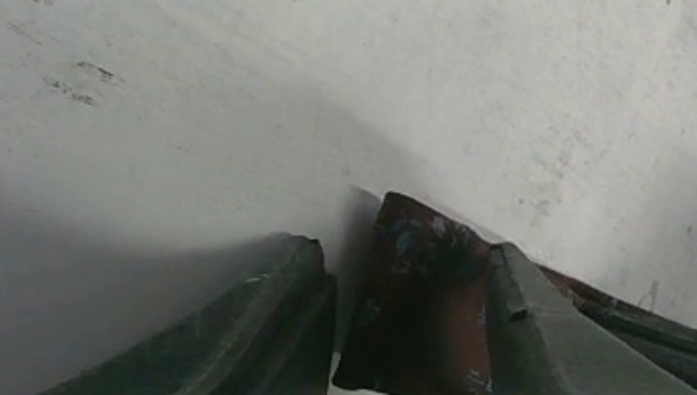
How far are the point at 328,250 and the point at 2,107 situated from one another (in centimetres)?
6.4

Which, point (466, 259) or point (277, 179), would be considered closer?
point (277, 179)

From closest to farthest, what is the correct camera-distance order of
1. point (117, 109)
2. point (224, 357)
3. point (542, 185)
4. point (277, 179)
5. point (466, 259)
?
point (224, 357) → point (117, 109) → point (277, 179) → point (466, 259) → point (542, 185)

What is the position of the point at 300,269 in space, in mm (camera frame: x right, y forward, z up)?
(-7, 125, -10)

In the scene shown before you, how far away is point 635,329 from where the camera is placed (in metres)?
0.20

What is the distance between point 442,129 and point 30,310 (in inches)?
3.30

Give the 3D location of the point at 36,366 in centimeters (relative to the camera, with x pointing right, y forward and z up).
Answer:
(-4.5, 12.8, -2.4)

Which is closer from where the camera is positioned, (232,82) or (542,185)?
(232,82)

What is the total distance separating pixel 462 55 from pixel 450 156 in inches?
0.83

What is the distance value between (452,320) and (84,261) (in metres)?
0.07

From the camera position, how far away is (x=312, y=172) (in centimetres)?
15.1

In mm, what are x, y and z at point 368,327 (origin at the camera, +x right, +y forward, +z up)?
(4, 158, -24)

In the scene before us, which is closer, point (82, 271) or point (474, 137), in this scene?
point (82, 271)

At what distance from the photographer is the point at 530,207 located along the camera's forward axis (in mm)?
197

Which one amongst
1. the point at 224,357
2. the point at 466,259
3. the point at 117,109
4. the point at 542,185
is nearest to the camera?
the point at 224,357

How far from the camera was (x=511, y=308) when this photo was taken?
108 mm

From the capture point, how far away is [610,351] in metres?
0.09

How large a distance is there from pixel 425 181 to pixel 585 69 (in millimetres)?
56

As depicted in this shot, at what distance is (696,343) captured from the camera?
20.0cm

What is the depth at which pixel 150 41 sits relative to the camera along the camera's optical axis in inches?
4.93

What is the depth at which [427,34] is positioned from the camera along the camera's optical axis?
0.16 metres

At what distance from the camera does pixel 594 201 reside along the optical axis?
0.21 metres
